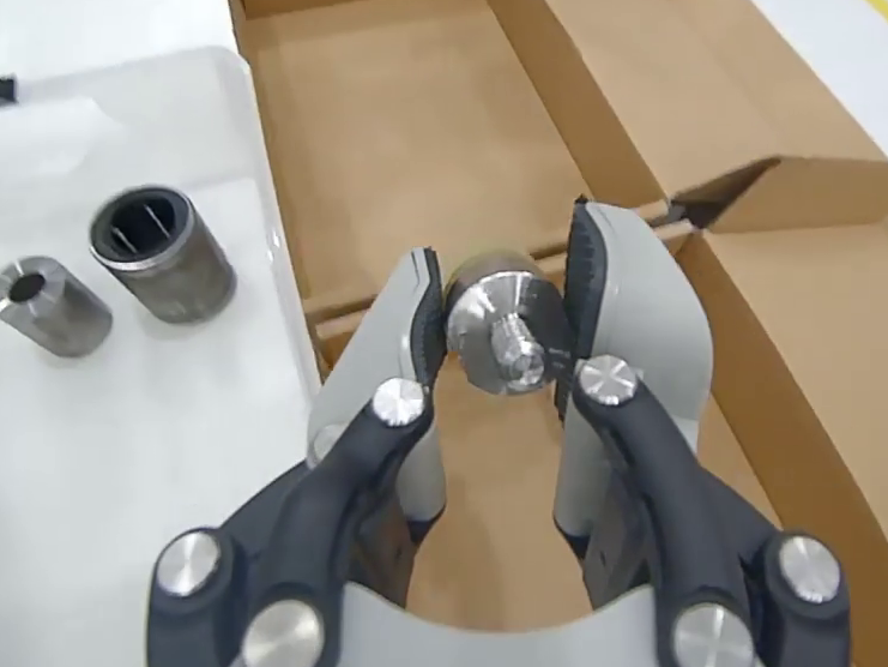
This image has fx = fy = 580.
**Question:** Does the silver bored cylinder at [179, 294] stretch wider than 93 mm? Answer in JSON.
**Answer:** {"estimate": false}

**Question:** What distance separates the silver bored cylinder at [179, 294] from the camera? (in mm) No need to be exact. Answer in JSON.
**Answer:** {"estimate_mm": 308}

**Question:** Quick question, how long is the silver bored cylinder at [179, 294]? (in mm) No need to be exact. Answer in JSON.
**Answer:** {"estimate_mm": 82}

